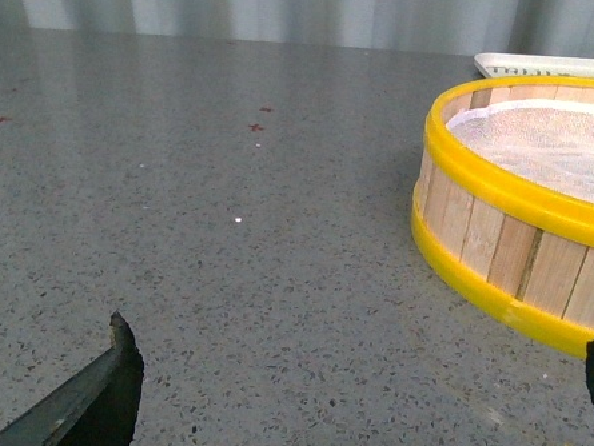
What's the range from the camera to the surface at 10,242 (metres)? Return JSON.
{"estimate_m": 0.29}
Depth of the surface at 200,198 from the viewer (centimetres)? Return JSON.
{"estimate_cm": 34}
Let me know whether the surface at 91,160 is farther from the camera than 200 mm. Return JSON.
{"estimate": true}
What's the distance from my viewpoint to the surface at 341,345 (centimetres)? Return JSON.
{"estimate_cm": 23}
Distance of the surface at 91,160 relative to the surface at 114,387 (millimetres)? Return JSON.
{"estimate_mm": 332}
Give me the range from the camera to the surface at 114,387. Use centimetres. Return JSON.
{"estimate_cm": 9}
